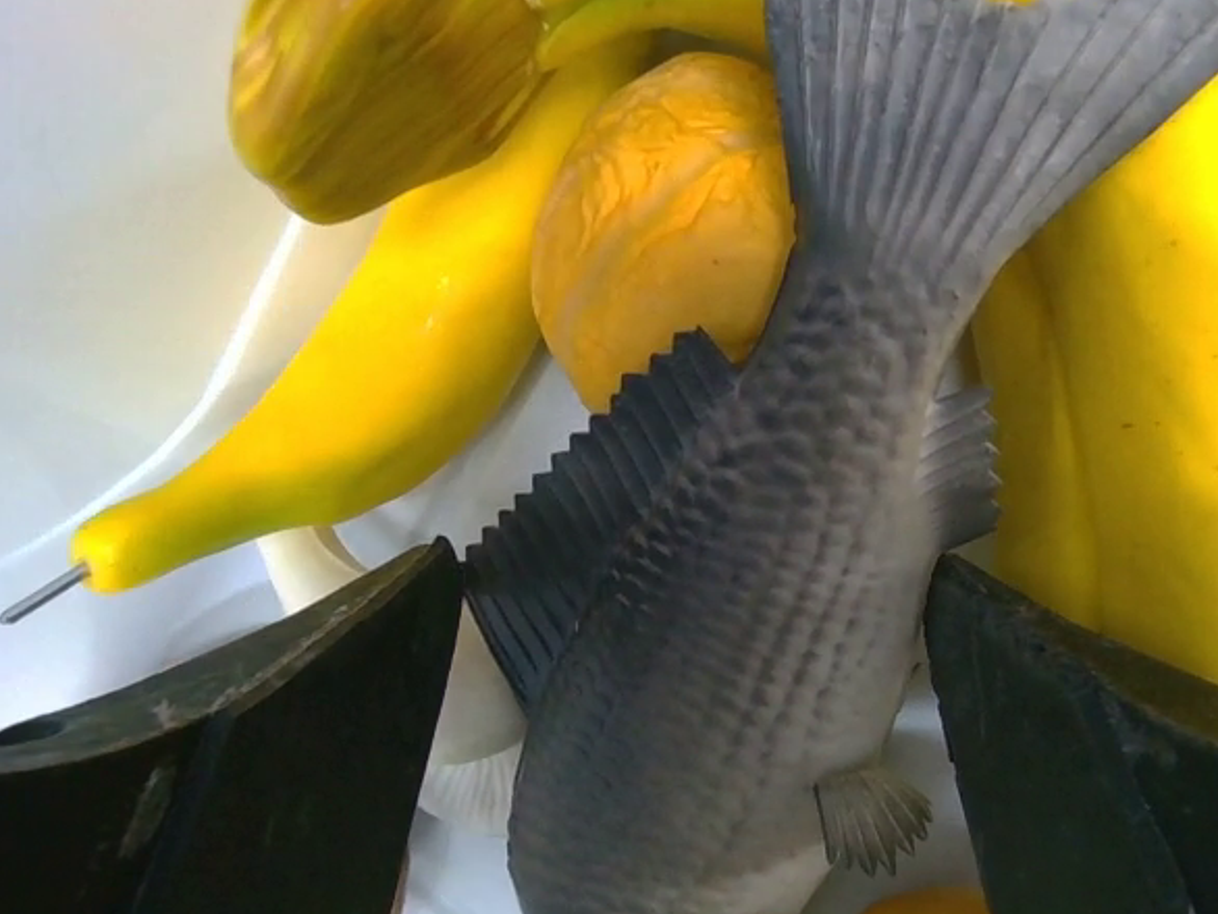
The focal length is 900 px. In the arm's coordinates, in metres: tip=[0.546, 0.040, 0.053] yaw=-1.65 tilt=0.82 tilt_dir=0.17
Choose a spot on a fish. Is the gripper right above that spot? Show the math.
Fish: pixel (699, 570)
Where the gripper would land: (686, 576)
Offset right in the image ≈ 0.012 m
Offset up in the image ≈ 0.010 m
Image right, in the arm's axes = (cos(yaw), sin(yaw)) = (cos(-1.65), sin(-1.65)) = (-0.079, -0.997)
Image up, in the arm's axes = (-sin(yaw), cos(yaw)) = (0.997, -0.079)
Move = offset right × image right + offset up × image up = 0.012 × (-0.079, -0.997) + 0.010 × (0.997, -0.079) = (0.009, -0.013) m
New position = tip + move = (0.546, 0.040) + (0.009, -0.013) = (0.555, 0.027) m
Length of the move = √(0.009² + (-0.013)²) = 0.016 m
Lined up (within 0.02 m)? 0.016 < 0.02, so yes
